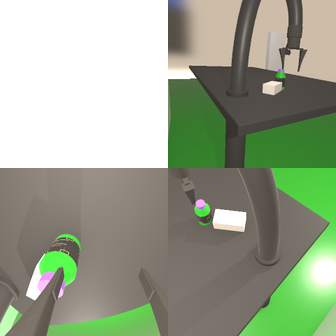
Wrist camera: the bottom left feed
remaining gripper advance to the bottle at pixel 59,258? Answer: Around 1.9 centimeters forward.
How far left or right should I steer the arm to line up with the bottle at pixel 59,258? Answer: Best guess: 4.9 centimeters to the left.
